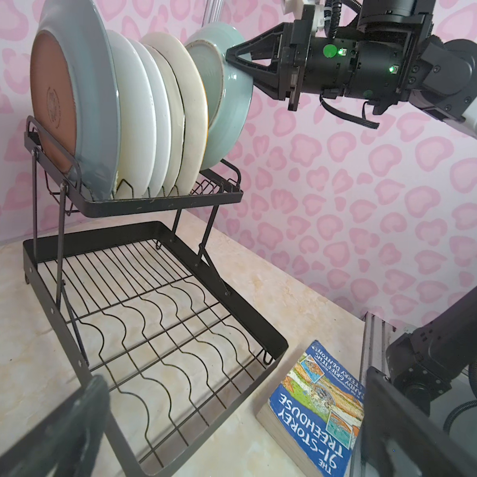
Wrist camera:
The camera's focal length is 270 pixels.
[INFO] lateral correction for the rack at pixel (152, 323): left
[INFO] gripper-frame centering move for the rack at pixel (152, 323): 14 centimetres left / 25 centimetres down
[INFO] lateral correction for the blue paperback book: right
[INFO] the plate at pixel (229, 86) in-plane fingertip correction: 0 centimetres left / 10 centimetres up
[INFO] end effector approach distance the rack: 29 centimetres
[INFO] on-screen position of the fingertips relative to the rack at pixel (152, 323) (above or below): below
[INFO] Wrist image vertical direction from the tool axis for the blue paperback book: down
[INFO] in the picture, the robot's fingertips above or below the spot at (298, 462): above
